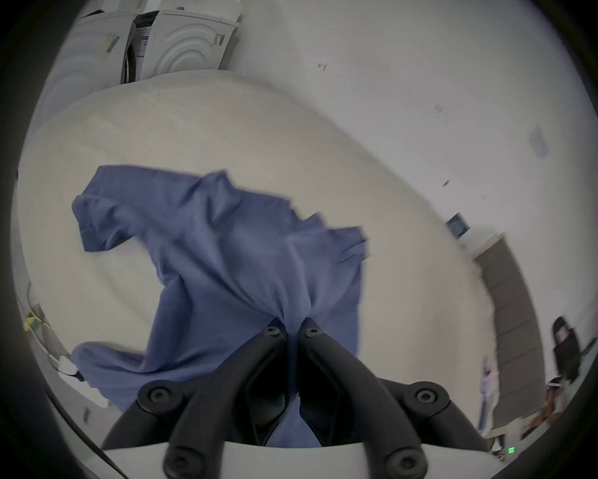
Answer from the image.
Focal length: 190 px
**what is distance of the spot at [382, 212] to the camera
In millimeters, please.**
561 millimeters.

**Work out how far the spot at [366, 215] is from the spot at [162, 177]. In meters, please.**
0.461 meters.

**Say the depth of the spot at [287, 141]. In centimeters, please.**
49.0 centimeters.

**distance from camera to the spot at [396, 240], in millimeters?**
505 millimeters.

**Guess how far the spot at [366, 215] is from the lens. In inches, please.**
18.8 inches.

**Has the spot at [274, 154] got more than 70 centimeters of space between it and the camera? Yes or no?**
No.

